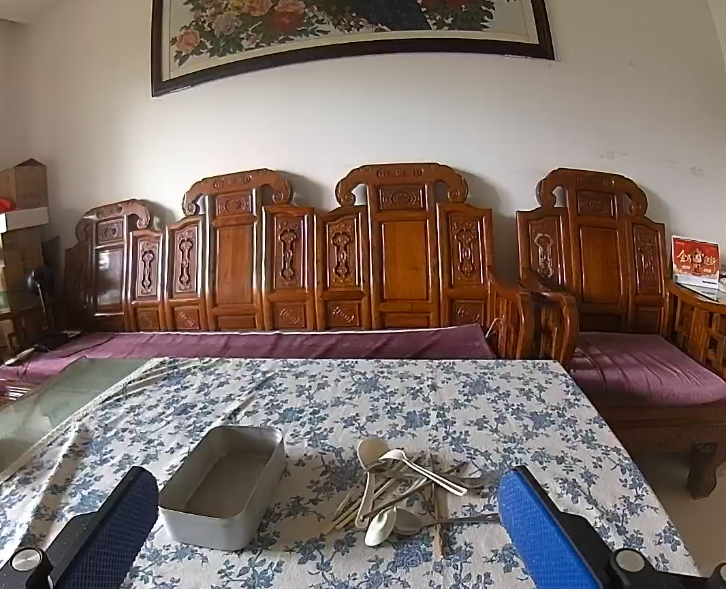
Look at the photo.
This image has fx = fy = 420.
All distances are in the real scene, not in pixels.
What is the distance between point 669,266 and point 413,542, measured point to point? 172.3 centimetres.
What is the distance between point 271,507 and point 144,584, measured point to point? 20.0 centimetres.
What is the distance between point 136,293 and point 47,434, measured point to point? 127.8 centimetres.
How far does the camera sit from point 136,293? 180.1 centimetres.
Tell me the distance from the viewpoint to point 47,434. 63.6 centimetres.
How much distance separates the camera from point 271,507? 48.8 centimetres.
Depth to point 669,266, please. 148.3 centimetres.
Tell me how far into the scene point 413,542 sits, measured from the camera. 42.1 centimetres.
